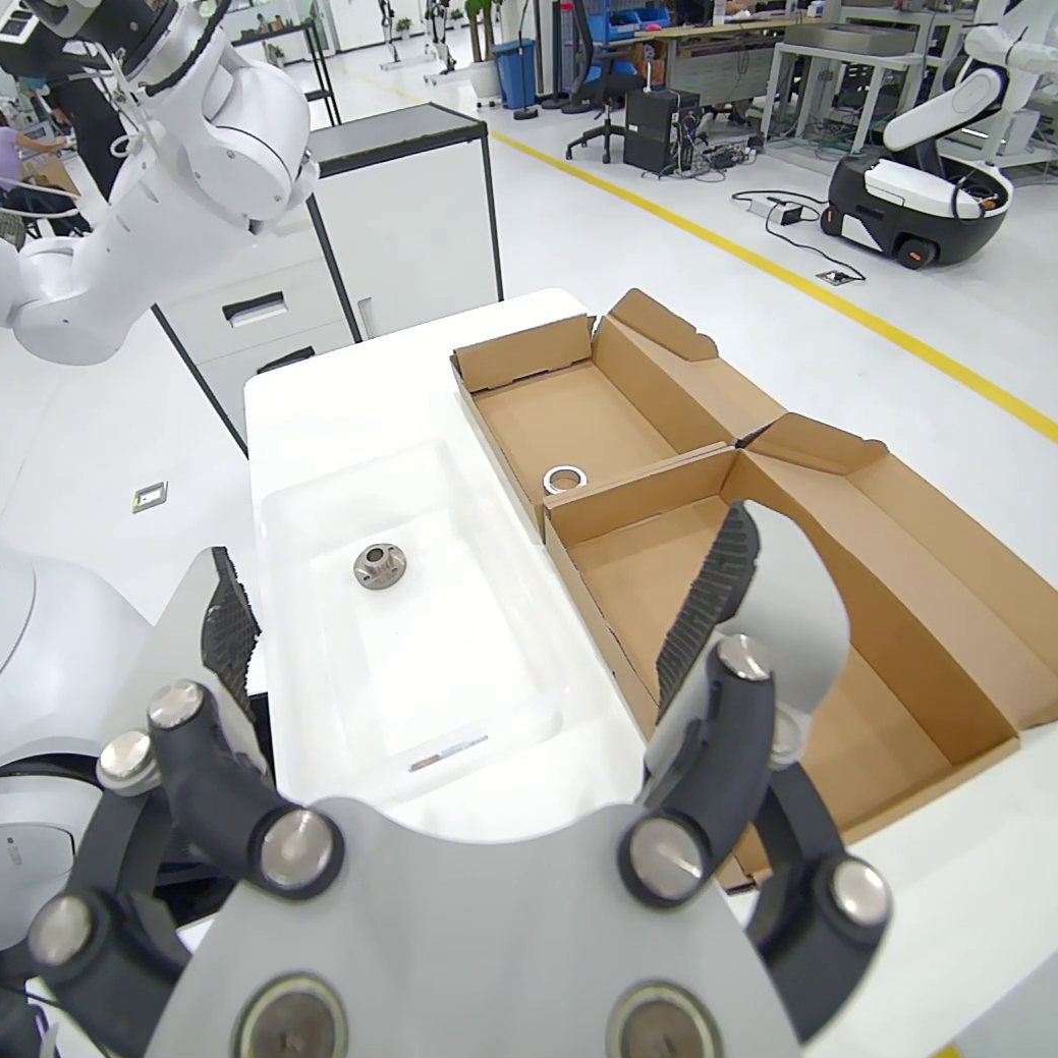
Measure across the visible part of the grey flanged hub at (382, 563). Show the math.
True span ≈ 5.4 cm
Opposite edges: (361, 585), (398, 548)
Span in the image = √((398 - 361)² + (585 - 548)²) = 52 px
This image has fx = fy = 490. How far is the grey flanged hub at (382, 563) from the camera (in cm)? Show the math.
Distance from the camera = focal length · true span / span in the image = 490 · 5.4 / 52 = 50.9 cm
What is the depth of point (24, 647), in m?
0.362
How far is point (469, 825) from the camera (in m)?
0.363
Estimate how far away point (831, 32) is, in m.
2.571
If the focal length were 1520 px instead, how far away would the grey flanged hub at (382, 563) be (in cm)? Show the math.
Distance from the camera = focal length · true span / span in the image = 1520 · 5.4 / 52 = 157.8 cm
